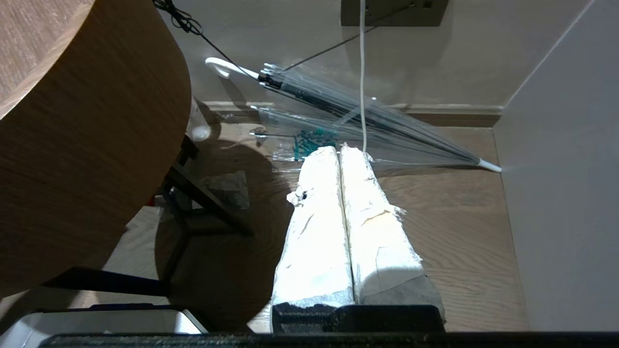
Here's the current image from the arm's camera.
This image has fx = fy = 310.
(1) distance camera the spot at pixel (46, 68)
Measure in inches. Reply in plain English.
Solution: 7.5 in from the camera.
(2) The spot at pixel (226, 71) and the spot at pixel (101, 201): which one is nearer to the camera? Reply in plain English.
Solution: The spot at pixel (101, 201), by the look of it.
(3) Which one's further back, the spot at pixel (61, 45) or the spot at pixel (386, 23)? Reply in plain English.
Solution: Looks like the spot at pixel (386, 23).
